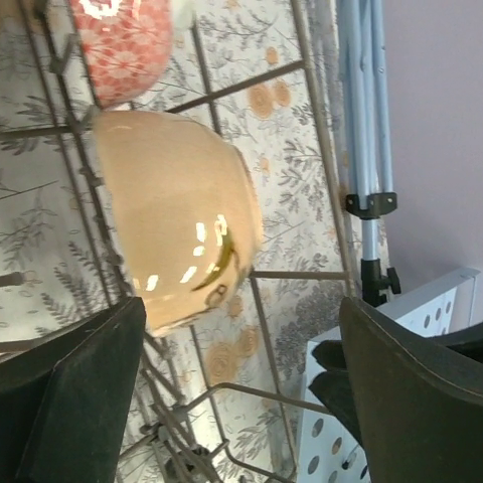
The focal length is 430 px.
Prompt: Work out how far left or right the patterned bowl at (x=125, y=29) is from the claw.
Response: left 2.0 in

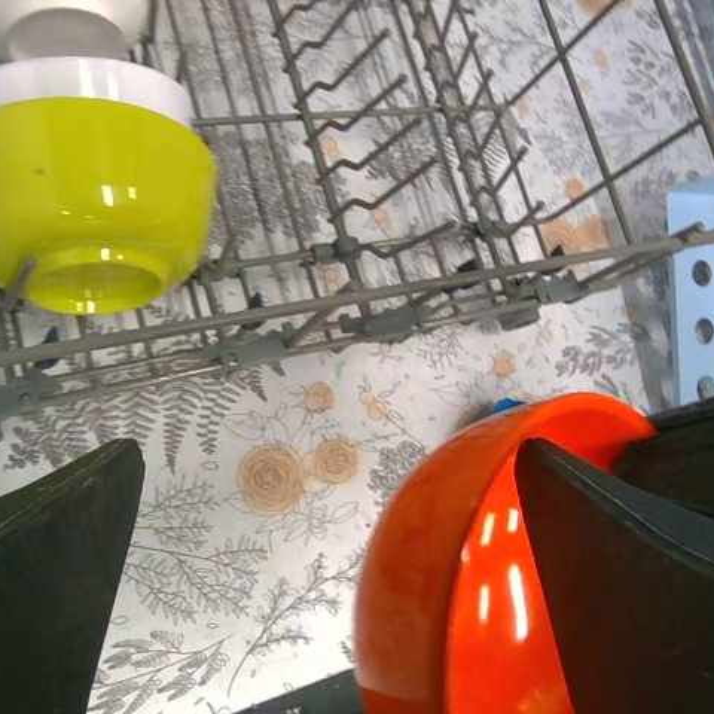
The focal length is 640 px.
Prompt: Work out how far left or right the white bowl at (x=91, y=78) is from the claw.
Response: left 3.8 in

